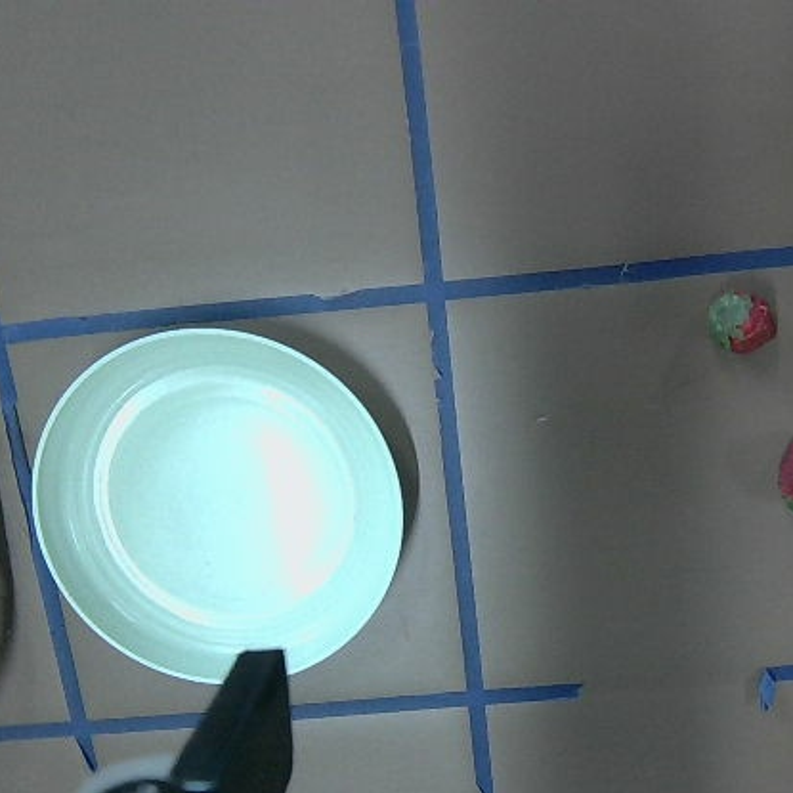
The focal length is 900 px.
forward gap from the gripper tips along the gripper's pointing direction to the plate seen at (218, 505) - 324 mm
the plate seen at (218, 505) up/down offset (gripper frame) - 57 mm down
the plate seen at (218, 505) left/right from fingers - 168 mm to the left
